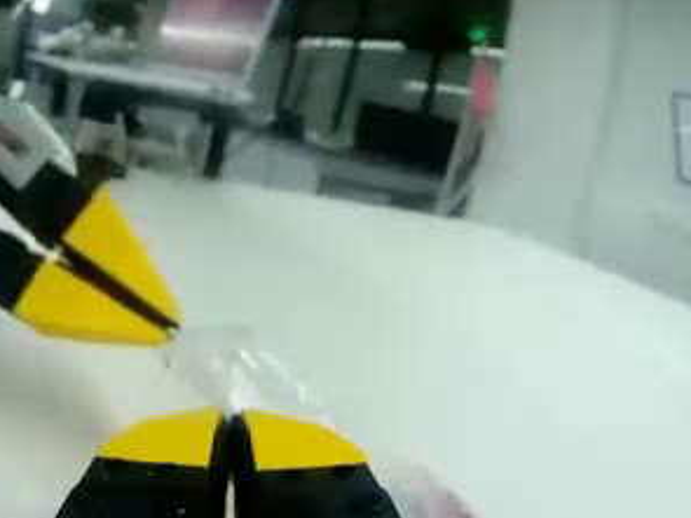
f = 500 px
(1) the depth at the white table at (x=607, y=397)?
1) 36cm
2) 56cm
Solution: 1
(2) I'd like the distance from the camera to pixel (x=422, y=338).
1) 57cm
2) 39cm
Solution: 2
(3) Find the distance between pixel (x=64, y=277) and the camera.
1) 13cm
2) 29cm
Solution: 1
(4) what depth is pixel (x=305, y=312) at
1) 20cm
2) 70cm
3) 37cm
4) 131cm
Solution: 3
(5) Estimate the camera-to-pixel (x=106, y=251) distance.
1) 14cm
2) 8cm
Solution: 1
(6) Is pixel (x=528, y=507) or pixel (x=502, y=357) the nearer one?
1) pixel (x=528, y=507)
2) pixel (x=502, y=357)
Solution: 1
